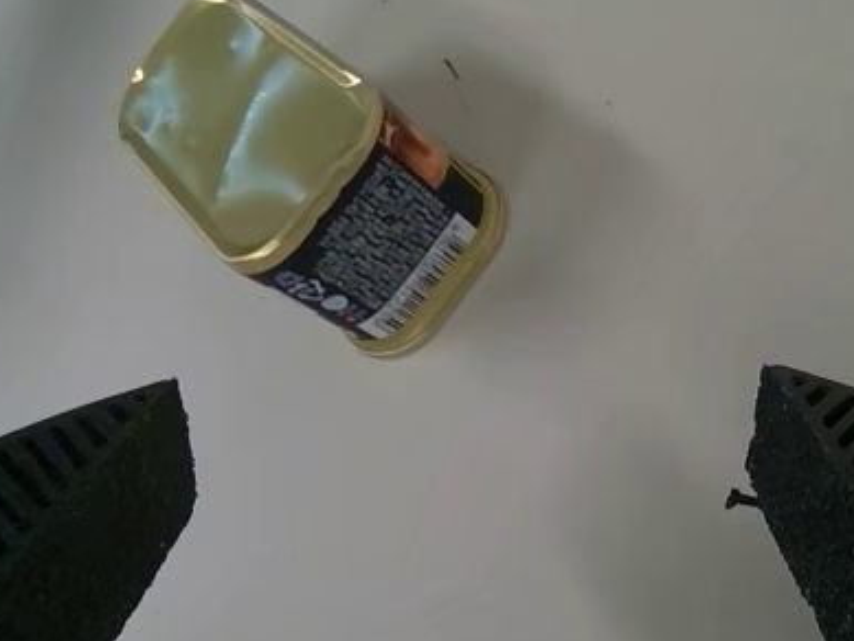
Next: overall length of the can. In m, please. It comes to about 0.104 m.
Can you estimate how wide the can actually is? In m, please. Around 0.049 m, I'd say.
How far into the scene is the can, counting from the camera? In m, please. The can sits about 0.181 m away.
